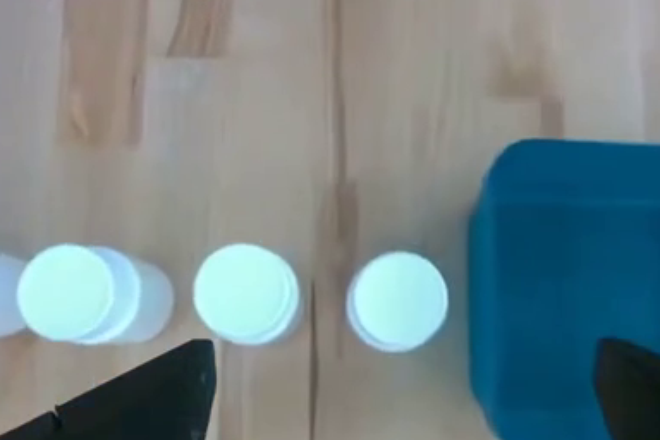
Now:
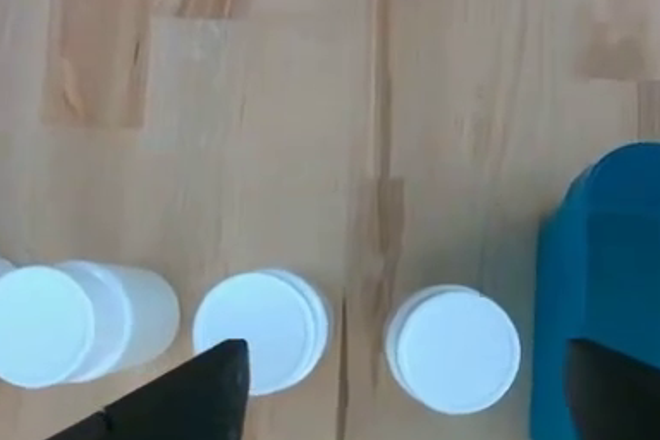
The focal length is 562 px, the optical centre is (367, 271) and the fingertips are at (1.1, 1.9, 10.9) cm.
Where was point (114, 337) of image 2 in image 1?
[126, 303]
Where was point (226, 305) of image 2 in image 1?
[220, 270]
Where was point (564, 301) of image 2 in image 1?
[484, 274]
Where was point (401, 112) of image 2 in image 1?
[353, 128]
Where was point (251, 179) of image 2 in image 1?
[232, 184]
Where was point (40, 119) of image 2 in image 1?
[53, 141]
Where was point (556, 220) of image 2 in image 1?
[477, 209]
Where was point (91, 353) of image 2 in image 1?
[109, 315]
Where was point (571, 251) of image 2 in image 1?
[485, 233]
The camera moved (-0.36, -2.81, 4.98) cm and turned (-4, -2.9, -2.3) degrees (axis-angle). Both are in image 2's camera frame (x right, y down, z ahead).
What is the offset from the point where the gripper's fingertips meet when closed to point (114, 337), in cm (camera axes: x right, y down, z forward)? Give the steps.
Match in image 1: (126, 303)
Lens distortion: small
Without the rotation = (126, 303) rotated by (4, 2.9, 2.3) degrees = (159, 255)
Disparity in y = 255 − 337 = -82 px
Pixels from centre = 255 − 271 = -16 px
Depth = (focal length × move down − pixels from centre × move ahead) ÷ disparity = (562 × (-2.81) − (-16) × 4.98) ÷ (-82) = (-1579.22 − (-79.68)) ÷ (-82) = -1499.54 ÷ (-82) = 18.3 cm
Right of the camera = (x − centre x) × depth ÷ focal length = (114 − 367) × 18.3 ÷ 562 = -8.2 cm
Down from the camera = (y − centre y) × depth ÷ focal length = (337 − 271) × 18.3 ÷ 562 = 2.1 cm
From the fingertips = (right, down, depth) − fingertips = (-8.2, 2.1, 18.3) − (1.1, 1.9, 10.9) = (-9.3, 0.2, 7.4) cm
Would the fingertips close on that exact spot? no
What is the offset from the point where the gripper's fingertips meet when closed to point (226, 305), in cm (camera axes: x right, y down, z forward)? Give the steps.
Match in image 1: (220, 270)
Lens distortion: small
Without the rotation = (220, 270) rotated by (4, 2.9, 2.3) degrees = (251, 226)
Disparity in y = 226 − 305 = -79 px
Pixels from centre = 226 − 271 = -45 px
Depth = (focal length × move down − pixels from centre × move ahead) ÷ disparity = (562 × (-2.81) − (-45) × 4.98) ÷ (-79) = (-1579.22 − (-224.1)) ÷ (-79) = -1355.12 ÷ (-79) = 17.2 cm
Right of the camera = (x − centre x) × depth ÷ focal length = (226 − 367) × 17.2 ÷ 562 = -4.3 cm
Down from the camera = (y − centre y) × depth ÷ focal length = (305 − 271) × 17.2 ÷ 562 = 1.0 cm
From the fingertips = (right, down, depth) − fingertips = (-4.3, 1.0, 17.2) − (1.1, 1.9, 10.9) = (-5.4, -0.9, 6.3) cm
Would the fingertips close on that exact spot? no
